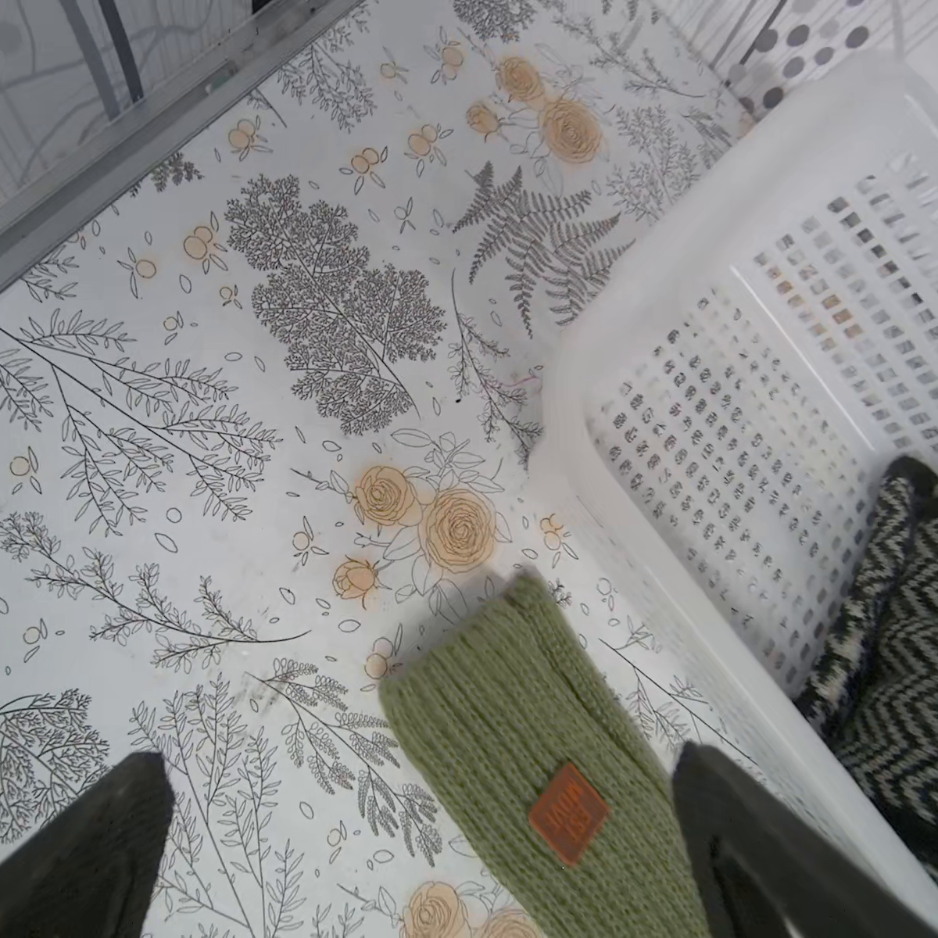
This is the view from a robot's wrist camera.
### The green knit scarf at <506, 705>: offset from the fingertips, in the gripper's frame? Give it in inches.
It's 1.7 inches right, 4.6 inches down and 4.5 inches forward.

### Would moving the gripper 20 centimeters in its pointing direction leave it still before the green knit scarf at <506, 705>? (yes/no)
no

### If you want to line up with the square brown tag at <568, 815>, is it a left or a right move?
Right, that's it.

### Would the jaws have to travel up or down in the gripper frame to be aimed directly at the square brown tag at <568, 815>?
It's down.

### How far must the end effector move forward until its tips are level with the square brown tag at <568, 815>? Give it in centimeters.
About 9.1 centimeters.

